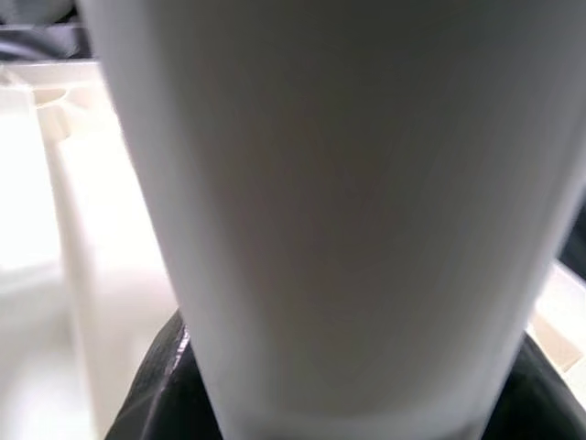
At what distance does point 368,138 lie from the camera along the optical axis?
4.5cm

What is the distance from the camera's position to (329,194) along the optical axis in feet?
0.161

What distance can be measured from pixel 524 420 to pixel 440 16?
0.063 meters

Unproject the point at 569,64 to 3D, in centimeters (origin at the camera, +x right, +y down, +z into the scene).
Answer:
(3.4, -1.9, 4.5)

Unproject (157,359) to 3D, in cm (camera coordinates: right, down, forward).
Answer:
(-2.3, 2.5, 6.4)

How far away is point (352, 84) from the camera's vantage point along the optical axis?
44mm

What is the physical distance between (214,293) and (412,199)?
0.115ft

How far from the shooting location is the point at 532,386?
6.2 cm

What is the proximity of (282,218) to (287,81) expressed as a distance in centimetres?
1.9

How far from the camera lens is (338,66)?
43 millimetres

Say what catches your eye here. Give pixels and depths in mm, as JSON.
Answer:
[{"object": "leg", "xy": [348, 202], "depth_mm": 49}]

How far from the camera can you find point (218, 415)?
66 millimetres

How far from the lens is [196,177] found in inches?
2.11

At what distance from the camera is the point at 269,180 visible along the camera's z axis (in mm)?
51

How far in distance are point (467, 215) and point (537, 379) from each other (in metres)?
0.036
